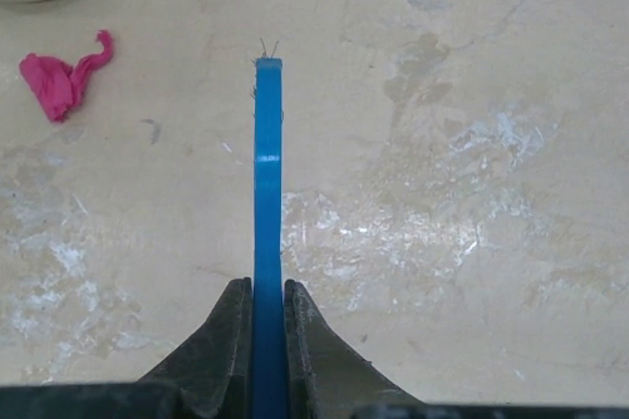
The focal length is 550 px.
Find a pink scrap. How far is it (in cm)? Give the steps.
Position in the image: (55, 80)
Edges: (35, 94), (112, 47)
Size in the image = sqrt((112 - 35)**2 + (94 - 47)**2) = 90 px
Real size ~ 6.5 cm
Depth = focal length * real size / size in the image = 550 * 6.5 / 90 = 39.7 cm
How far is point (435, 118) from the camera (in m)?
0.391
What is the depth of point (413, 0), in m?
0.399
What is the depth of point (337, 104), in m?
0.394
